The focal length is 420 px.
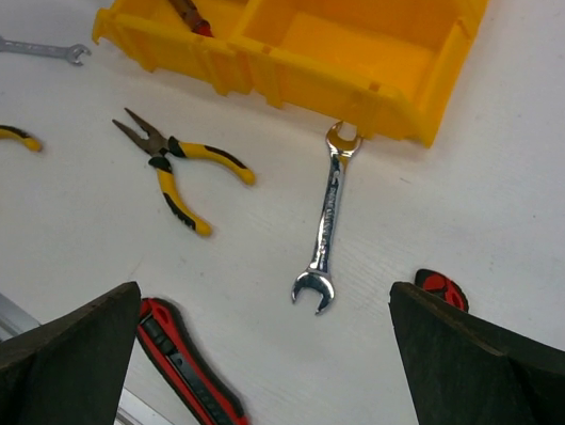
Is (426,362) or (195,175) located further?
(195,175)

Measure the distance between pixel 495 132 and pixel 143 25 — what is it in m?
0.315

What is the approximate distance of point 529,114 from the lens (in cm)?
36.8

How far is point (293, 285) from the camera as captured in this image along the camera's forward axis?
0.347 m

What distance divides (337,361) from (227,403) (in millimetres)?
90

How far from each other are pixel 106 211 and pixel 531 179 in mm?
376

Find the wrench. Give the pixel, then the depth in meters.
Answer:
(327, 220), 0.359 meters

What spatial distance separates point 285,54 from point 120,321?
0.253 meters

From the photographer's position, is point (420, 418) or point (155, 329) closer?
point (420, 418)

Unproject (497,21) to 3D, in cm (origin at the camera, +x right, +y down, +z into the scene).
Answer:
(20.0, -17.7, 40.0)

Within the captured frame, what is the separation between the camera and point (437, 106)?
1.127 feet

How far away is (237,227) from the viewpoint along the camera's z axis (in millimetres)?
371

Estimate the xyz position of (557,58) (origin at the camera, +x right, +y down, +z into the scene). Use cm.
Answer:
(24.3, -13.6, 38.1)

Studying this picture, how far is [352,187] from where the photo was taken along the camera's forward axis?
368 millimetres

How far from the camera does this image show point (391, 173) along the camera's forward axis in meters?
0.368

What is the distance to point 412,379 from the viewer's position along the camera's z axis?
12.7 cm

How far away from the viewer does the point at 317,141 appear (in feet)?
1.268
